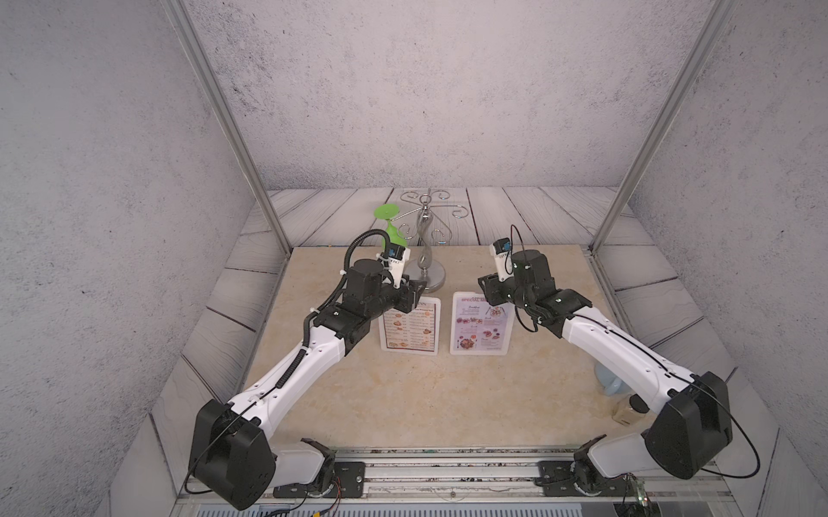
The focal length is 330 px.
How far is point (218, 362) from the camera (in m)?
0.861
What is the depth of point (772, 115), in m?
0.630
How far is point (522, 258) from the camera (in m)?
0.621
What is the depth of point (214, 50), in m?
0.781
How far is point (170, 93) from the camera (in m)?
0.708
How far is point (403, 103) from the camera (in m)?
0.879
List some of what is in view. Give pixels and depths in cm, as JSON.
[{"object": "chrome glass holder stand", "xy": [429, 272], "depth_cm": 113.5}]
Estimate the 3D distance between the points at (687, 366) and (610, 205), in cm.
55.0
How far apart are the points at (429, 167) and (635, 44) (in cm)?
58.9
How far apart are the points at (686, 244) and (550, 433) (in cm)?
60.3
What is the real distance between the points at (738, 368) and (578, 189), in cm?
64.0
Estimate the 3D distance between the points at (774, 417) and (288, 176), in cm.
133.2
